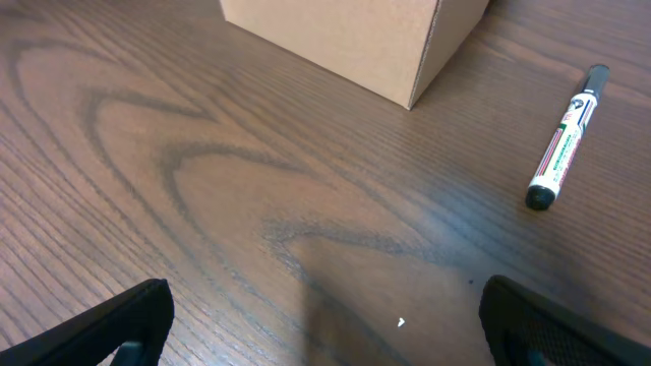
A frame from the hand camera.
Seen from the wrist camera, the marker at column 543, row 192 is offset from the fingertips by 0.13 m to the right.
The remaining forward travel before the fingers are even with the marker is 0.10 m.
